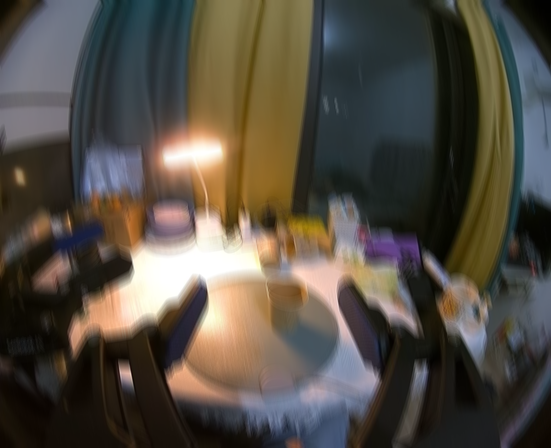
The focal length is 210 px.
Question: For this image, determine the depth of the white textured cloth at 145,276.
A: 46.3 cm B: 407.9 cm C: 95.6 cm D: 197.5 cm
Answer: A

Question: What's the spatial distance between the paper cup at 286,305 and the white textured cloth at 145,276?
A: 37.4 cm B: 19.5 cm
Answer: A

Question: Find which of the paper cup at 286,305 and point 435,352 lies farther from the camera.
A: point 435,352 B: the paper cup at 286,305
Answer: B

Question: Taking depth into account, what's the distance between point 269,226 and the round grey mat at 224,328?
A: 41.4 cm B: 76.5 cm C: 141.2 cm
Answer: A

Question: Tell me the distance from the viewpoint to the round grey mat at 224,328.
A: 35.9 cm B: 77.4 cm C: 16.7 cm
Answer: A

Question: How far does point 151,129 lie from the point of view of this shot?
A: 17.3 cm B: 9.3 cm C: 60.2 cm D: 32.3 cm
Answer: C

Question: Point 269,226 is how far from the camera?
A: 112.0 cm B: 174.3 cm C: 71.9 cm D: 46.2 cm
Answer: C

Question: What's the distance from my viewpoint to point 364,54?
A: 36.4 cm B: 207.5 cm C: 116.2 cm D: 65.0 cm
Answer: D

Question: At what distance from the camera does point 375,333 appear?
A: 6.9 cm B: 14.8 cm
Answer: A

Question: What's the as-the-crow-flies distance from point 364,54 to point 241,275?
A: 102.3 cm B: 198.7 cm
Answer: A

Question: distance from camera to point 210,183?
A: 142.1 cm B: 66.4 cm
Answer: B

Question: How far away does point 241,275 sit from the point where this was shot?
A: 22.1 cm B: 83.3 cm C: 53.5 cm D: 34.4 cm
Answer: C

